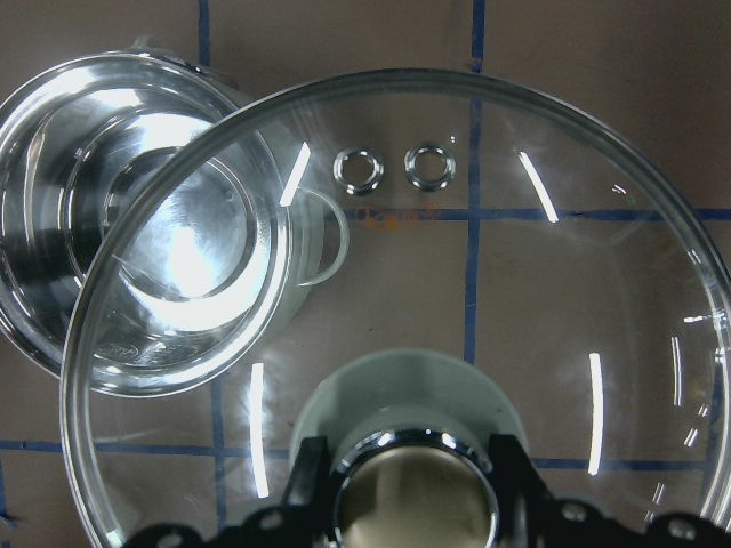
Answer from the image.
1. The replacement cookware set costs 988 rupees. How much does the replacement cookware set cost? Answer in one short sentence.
The replacement cookware set costs 988 rupees.
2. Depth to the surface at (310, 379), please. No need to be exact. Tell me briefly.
Roughly 19 inches.
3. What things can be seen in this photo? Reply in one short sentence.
A clear glass lid with a metal rim, a shiny metal pot with a handle, and part of a dark gripper are in view over a tiled surface.
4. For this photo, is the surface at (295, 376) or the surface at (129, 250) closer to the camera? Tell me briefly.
That's the surface at (129, 250).
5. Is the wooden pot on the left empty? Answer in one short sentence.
The pot on the left is shiny metal rather than wood, and it looks empty.
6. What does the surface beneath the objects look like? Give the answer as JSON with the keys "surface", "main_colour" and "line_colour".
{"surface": "tiles", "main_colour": "brown", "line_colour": "blue"}
